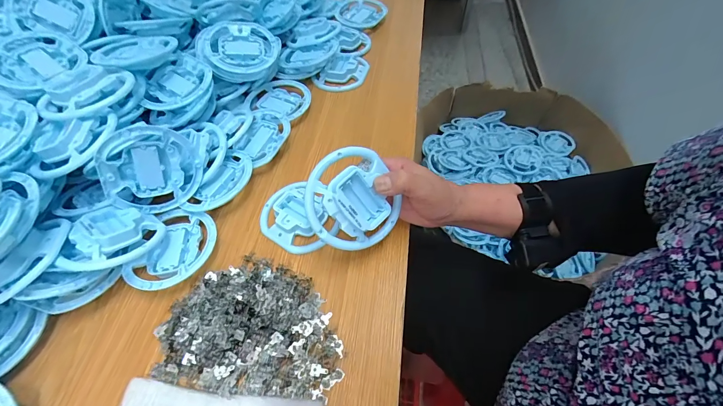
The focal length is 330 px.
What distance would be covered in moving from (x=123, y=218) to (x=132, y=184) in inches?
1.63

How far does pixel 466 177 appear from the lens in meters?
0.952

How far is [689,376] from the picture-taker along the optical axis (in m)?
0.188

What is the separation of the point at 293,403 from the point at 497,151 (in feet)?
3.061

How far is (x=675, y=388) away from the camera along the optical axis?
0.633 ft

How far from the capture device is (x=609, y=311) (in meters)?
0.252

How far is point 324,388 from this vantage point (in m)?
0.306

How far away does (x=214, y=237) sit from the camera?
1.285 ft

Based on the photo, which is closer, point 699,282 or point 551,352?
point 699,282

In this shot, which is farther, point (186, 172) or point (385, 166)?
point (186, 172)

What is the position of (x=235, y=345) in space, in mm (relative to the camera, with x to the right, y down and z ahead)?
(-120, 136, 311)

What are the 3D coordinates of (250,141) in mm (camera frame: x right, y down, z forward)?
(-164, -91, 483)

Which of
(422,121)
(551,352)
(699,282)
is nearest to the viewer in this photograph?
(699,282)

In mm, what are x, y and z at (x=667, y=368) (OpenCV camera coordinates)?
(188, 102, 201)

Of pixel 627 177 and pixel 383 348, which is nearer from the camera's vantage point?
pixel 383 348

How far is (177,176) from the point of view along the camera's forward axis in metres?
0.407

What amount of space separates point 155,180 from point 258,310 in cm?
20.7

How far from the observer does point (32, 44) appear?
0.440 m

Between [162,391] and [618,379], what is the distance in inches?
14.87

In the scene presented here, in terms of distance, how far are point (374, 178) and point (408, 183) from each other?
3.4cm

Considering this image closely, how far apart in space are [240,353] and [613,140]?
4.354 ft

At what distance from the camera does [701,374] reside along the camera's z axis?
18.1 cm

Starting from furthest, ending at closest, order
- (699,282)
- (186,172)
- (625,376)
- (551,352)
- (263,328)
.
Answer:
1. (186,172)
2. (551,352)
3. (263,328)
4. (625,376)
5. (699,282)
